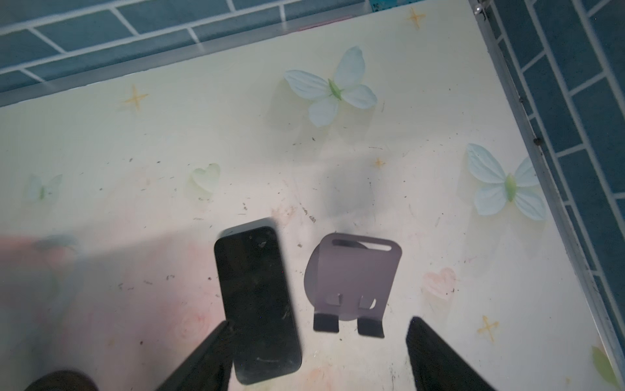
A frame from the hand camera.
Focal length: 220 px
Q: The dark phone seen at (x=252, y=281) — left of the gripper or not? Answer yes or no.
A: Yes.
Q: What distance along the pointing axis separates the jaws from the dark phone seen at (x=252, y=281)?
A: 5 inches forward.
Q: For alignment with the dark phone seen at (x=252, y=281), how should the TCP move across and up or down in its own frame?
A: 3 inches left, 4 inches down.
